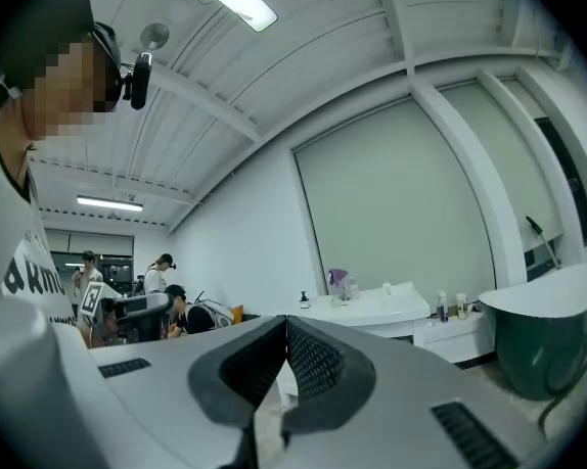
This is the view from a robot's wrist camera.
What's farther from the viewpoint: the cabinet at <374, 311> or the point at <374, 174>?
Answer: The point at <374, 174>.
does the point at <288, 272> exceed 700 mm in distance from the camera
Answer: Yes.
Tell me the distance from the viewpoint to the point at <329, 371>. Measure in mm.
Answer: 56 mm.
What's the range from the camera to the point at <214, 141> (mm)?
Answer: 1740 mm.
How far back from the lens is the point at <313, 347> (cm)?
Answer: 7.2 cm.
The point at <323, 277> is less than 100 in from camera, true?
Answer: Yes.
